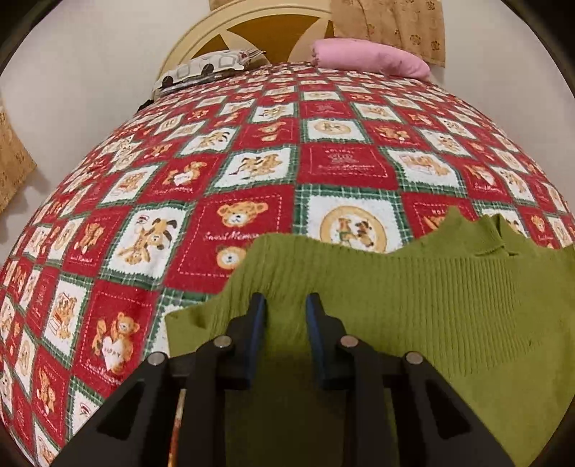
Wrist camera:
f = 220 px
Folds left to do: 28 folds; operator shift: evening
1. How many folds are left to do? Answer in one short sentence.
There are 28 folds left to do.
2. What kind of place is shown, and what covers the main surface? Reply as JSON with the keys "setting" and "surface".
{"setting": "indoors, at what looks like a bed or couch", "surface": "red patterned fabric"}
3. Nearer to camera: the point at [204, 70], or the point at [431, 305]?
the point at [431, 305]
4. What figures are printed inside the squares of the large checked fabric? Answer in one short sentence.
The squares have brown teddy bears printed in them.
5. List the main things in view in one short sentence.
There is a red patterned cover, a piece of green cloth, a pink pillow, a folded black and white patterned item, and a dark gripper.
